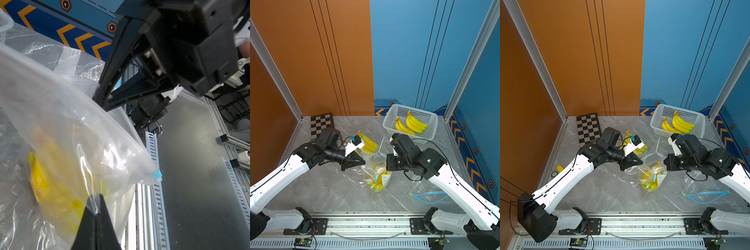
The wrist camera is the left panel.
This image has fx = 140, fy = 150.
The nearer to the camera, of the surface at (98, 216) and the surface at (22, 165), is the surface at (98, 216).
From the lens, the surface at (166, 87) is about 149 mm away.
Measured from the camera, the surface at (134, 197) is 391 mm away.
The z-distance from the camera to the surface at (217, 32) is 102 mm.
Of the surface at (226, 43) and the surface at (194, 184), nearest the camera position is the surface at (226, 43).
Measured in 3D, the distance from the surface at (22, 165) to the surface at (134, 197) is 293 mm.
